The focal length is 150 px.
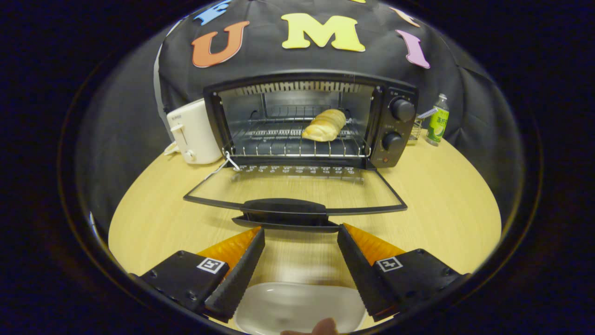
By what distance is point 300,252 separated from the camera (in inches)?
6.16

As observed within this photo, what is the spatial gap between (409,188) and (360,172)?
9.8 centimetres

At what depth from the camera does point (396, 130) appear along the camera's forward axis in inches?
7.37

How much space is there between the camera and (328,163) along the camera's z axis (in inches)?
9.94

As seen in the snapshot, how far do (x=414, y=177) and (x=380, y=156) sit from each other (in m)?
0.104

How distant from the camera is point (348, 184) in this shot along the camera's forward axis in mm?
237

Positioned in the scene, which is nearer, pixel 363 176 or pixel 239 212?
pixel 239 212

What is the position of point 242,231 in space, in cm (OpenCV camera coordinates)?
(-7.9, 8.8, 18.0)

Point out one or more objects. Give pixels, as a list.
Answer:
- toaster oven (310, 120)

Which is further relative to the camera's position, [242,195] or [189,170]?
[189,170]

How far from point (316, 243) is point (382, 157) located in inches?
7.06

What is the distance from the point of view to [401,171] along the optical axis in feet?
0.827

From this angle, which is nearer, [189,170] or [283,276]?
[283,276]

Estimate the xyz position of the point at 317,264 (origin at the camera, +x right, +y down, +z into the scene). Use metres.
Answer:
(0.018, 0.118, 0.143)

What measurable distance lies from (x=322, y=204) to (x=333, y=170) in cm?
8.0

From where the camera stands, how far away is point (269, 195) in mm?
228

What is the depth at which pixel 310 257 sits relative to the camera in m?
0.150

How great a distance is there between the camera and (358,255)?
0.283 ft
